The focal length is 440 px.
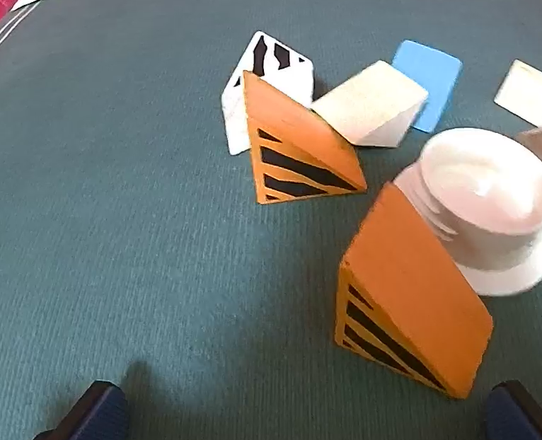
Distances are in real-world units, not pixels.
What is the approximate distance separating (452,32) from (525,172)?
0.16 metres

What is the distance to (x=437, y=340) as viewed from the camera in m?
0.10

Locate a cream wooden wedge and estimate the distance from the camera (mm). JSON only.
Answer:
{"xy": [372, 102], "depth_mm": 167}

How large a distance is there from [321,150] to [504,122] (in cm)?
10.6

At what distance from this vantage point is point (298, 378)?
0.12 meters

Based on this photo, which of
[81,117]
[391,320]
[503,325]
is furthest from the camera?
[81,117]

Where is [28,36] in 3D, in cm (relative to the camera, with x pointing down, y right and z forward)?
(-16.3, -21.3, 31.4)

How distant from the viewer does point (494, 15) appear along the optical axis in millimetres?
276

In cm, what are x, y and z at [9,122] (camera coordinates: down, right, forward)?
(-6.1, -15.6, 22.2)

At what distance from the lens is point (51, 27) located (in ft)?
1.04

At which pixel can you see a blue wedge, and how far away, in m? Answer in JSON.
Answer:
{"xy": [430, 78], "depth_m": 0.178}

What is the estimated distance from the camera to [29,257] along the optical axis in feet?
0.50

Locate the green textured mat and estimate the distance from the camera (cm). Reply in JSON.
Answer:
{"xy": [93, 255], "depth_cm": 15.0}

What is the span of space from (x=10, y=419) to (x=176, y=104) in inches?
6.27

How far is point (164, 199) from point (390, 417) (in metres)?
0.11

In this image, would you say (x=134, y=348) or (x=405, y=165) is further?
(x=405, y=165)

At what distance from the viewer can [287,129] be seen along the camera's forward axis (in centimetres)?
13.9

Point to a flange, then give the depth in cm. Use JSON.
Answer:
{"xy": [497, 212], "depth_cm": 12.4}

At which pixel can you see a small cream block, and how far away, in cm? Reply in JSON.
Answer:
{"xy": [531, 92], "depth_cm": 18.3}

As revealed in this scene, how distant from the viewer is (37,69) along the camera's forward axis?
10.38 inches

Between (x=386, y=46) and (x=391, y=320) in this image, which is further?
(x=386, y=46)

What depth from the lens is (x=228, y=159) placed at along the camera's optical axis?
0.18 metres
